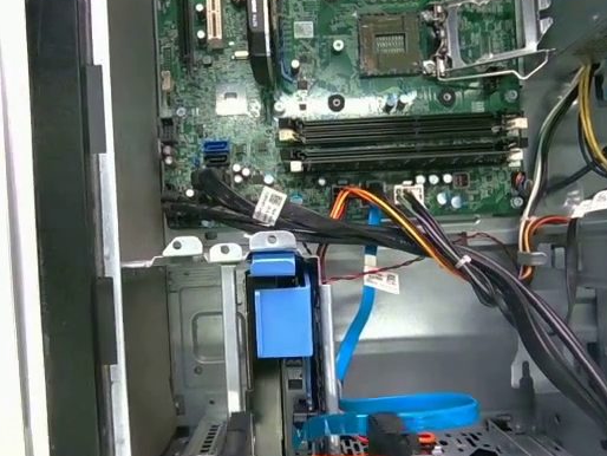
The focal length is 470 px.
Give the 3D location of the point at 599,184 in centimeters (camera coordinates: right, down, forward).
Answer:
(20.4, -2.9, 33.3)

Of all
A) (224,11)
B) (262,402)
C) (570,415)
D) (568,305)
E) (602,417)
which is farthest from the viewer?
(224,11)

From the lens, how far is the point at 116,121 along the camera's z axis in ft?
0.58

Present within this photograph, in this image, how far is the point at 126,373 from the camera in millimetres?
166

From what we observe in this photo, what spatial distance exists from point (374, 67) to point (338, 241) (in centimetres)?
13.5

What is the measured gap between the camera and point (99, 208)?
0.543 feet

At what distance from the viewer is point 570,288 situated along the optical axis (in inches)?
10.05

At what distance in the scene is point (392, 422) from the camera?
0.13 m

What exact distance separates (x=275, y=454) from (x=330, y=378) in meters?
0.04

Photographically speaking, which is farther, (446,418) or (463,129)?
(463,129)

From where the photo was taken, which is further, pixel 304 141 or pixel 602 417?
pixel 304 141

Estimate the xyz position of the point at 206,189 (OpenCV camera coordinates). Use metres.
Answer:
(-0.057, -0.022, 0.274)

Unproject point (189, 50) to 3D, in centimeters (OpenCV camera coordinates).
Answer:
(-7.7, -12.0, 31.9)

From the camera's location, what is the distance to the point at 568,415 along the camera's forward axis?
28.8 centimetres

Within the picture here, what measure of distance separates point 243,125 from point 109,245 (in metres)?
0.17

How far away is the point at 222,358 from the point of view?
32.3 centimetres

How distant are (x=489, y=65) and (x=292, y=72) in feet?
0.44

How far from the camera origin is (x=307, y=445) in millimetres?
180

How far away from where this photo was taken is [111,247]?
166 mm

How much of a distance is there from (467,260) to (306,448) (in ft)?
0.47

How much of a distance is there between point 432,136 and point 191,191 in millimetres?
164

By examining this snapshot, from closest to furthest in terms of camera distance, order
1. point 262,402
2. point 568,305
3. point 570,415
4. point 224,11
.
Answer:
point 262,402 < point 568,305 < point 570,415 < point 224,11

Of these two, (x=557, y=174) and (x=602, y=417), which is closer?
(x=602, y=417)
